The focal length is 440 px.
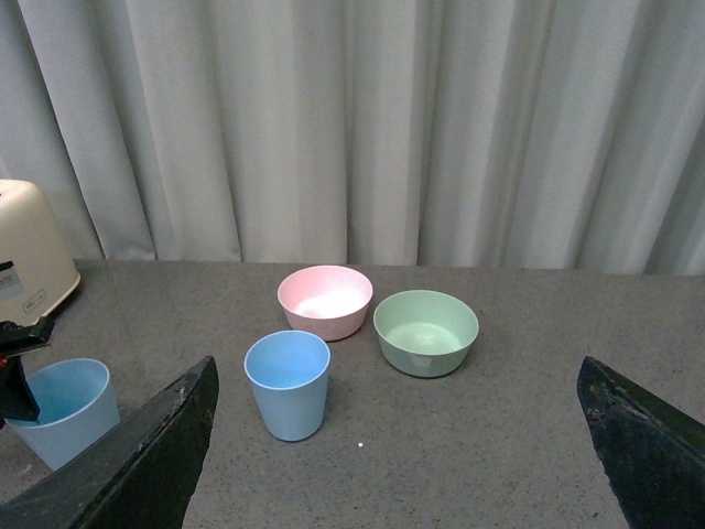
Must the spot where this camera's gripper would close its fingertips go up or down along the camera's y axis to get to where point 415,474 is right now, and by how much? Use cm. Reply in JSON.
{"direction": "down", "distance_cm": 15.7}

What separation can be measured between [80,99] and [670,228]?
34.16 inches

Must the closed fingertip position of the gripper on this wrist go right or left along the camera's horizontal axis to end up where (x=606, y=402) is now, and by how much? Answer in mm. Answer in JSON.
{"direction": "right", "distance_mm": 44}

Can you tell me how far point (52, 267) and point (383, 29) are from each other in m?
0.53

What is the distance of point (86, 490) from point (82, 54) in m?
0.64

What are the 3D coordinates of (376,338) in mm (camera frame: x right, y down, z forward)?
(28, 85, 542)

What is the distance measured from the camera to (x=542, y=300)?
61.7cm

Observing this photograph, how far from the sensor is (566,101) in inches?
23.27

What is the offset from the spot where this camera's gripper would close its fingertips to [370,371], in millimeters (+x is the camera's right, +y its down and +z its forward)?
(12, 92, 393)

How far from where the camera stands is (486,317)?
58.2cm

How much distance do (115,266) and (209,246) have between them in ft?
0.51

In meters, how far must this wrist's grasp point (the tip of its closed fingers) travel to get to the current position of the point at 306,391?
0.29

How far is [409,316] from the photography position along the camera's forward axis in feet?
1.82

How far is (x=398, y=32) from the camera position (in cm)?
53.6

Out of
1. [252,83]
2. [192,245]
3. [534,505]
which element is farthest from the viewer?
[192,245]

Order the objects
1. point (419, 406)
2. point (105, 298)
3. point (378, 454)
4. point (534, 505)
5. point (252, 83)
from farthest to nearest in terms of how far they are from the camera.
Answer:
point (105, 298) > point (252, 83) > point (419, 406) > point (378, 454) > point (534, 505)

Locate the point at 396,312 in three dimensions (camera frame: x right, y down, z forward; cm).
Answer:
(5.3, 5.3, 54.7)

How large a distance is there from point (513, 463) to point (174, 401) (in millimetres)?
389

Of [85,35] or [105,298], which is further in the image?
[105,298]

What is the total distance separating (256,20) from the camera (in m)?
0.53

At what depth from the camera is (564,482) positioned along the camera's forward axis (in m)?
0.38

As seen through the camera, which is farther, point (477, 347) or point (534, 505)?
point (477, 347)

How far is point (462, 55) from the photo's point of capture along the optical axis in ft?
1.88

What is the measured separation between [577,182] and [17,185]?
0.75m

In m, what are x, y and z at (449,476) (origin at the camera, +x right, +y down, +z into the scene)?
(0.085, 0.181, 0.382)

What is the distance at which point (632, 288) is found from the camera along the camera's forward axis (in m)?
0.65

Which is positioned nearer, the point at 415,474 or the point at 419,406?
the point at 415,474
